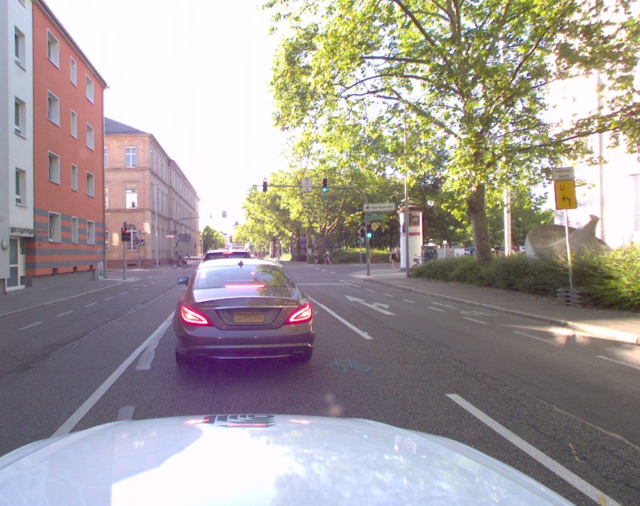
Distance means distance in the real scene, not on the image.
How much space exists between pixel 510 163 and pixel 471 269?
5.25 meters

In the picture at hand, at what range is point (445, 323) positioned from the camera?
32.6ft

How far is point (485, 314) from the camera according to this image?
11.6m

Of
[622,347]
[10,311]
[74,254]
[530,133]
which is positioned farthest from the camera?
[74,254]

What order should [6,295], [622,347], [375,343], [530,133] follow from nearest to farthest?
[375,343], [622,347], [6,295], [530,133]

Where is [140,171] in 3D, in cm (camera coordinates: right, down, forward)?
(-1852, -826, 4168)

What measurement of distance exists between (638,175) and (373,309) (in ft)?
75.4

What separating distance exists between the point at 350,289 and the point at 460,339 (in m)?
10.4

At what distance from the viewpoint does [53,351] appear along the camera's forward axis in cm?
648

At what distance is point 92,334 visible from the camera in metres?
7.99

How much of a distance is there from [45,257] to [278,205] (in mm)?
49053

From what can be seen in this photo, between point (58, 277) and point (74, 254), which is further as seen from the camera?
point (74, 254)

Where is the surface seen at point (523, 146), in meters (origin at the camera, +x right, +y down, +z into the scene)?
(7.58, -4.11, 18.96)

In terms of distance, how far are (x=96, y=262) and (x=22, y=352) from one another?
1929 cm

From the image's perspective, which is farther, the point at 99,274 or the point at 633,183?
the point at 633,183

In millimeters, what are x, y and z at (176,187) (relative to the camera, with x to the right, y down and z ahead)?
(-20902, -9236, 59865)

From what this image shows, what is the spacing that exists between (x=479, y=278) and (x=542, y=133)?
6.47m

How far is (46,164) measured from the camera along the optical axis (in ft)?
57.1

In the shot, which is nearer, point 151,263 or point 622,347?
point 622,347

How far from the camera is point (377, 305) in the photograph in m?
12.8

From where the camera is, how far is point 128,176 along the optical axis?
4148 cm

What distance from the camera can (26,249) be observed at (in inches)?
635

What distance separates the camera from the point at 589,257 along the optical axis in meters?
12.9
